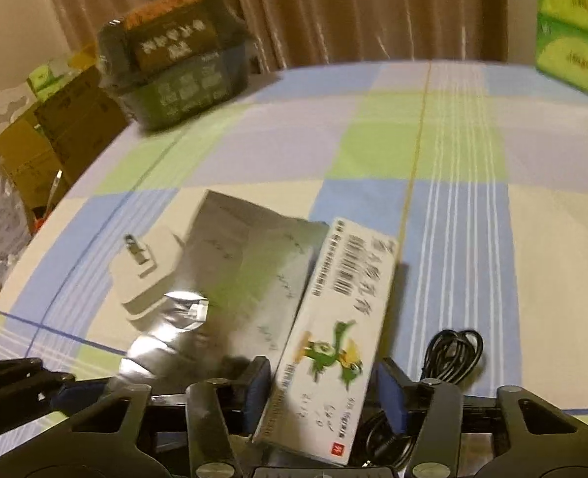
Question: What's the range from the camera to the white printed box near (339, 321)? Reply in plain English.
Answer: It's about 6 in away.

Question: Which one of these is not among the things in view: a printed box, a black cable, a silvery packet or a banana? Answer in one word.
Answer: Banana

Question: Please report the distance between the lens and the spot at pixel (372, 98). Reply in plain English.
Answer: It's about 15 in away.

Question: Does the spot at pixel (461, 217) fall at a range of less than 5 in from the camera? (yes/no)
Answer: no

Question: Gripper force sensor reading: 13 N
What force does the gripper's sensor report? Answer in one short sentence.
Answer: The gripper's force sensor reads 13 N.

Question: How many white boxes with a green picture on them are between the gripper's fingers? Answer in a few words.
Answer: Just one box

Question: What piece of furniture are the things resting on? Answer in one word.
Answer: Table

